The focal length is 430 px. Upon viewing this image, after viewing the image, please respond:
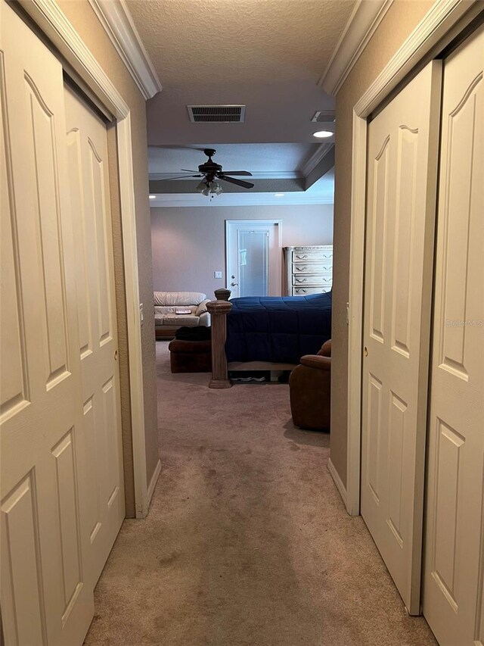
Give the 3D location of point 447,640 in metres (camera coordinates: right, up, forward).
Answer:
(0.67, -1.03, 1.40)

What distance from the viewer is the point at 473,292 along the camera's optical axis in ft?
4.04

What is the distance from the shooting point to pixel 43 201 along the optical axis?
121cm

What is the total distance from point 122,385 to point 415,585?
60.5 inches

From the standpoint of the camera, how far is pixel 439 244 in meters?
1.44

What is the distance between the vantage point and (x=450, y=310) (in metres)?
1.38

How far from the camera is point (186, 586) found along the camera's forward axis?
1.80m

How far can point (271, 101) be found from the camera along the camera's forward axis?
2818 millimetres

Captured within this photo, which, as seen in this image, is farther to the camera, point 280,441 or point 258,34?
point 280,441

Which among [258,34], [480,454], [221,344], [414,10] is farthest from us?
[221,344]

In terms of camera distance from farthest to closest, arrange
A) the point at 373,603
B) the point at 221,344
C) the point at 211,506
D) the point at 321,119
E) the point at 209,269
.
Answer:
1. the point at 209,269
2. the point at 221,344
3. the point at 321,119
4. the point at 211,506
5. the point at 373,603

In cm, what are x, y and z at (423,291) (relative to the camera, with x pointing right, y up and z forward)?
(63, 11, 148)

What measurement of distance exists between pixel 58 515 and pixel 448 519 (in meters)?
1.23

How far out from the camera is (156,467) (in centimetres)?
265

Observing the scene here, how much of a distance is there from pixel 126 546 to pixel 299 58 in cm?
258

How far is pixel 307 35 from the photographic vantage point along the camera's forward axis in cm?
202

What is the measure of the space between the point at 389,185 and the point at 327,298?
3.91 m

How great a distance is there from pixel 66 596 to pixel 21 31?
162 centimetres

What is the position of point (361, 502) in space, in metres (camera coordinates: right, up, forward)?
(0.62, -0.93, 2.24)

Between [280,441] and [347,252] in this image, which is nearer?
[347,252]

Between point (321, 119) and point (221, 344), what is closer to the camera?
point (321, 119)

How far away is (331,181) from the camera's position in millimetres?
6547

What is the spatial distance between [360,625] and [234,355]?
10.7 ft
